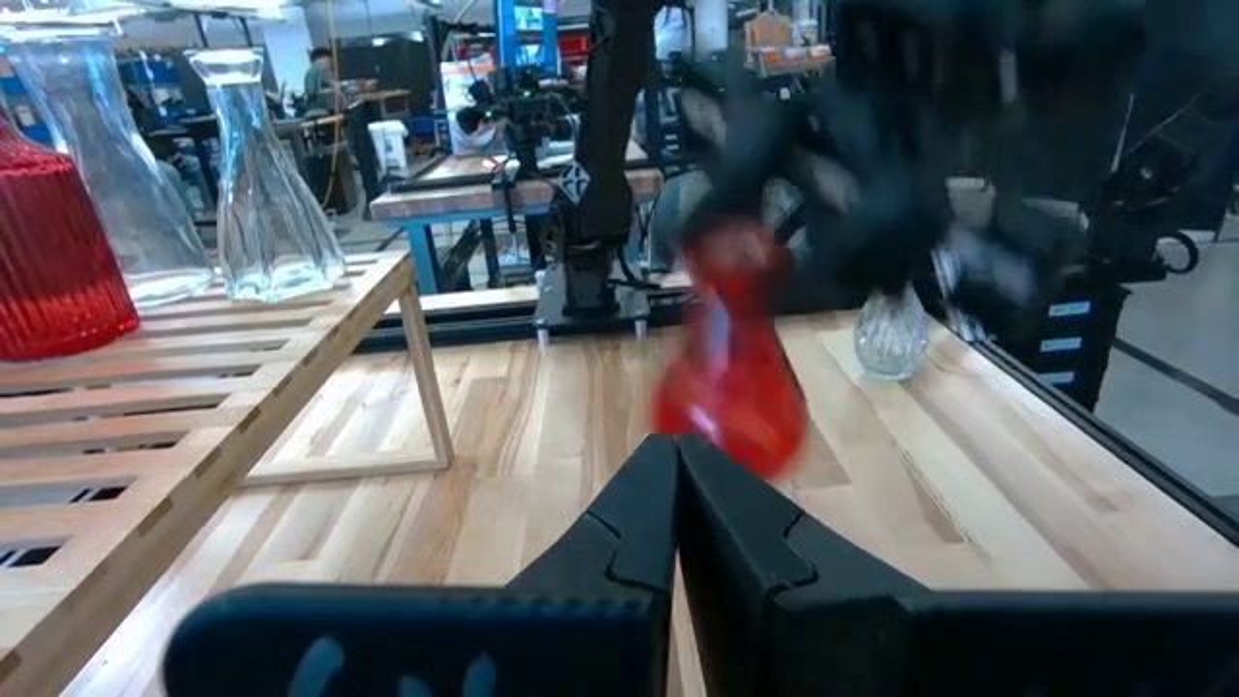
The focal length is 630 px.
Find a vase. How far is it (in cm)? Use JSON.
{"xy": [281, 258], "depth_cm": 35.3}
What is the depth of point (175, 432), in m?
0.219
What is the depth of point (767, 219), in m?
0.259
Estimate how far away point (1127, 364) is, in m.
2.340
